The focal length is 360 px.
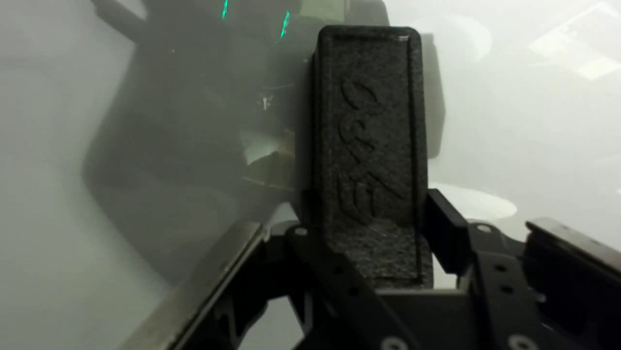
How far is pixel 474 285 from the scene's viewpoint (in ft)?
0.310

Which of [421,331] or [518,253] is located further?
[518,253]

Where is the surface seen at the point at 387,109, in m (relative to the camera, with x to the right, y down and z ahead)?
(0.035, -0.030, 0.161)

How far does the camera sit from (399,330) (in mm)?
73

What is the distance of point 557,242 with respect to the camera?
0.371 feet

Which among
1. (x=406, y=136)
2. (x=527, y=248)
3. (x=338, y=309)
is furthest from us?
(x=406, y=136)

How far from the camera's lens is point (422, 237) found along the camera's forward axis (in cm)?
15.4

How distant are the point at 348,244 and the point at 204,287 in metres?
0.071

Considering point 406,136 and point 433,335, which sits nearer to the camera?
point 433,335

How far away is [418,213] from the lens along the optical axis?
154mm

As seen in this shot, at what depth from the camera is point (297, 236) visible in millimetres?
120

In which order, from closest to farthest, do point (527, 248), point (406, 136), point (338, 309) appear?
point (338, 309) < point (527, 248) < point (406, 136)

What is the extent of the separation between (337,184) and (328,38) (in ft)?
0.219

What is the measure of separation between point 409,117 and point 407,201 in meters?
0.038

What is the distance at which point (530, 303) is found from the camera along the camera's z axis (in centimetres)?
8.4

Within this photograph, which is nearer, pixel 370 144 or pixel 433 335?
pixel 433 335

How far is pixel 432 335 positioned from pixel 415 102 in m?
0.107

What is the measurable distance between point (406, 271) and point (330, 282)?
0.236ft

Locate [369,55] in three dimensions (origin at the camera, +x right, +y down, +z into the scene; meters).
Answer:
(0.027, -0.055, 0.164)

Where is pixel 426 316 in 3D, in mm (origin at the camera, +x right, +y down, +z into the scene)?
(29, 35, 88)

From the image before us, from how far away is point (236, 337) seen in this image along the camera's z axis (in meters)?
0.102

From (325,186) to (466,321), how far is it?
0.260 ft

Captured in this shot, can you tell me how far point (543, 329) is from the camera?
7.4 centimetres
